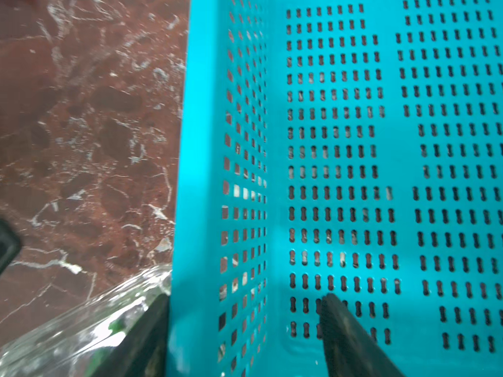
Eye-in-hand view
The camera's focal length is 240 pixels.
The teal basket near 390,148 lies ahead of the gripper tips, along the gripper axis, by 4.4 inches.
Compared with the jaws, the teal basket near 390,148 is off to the right.
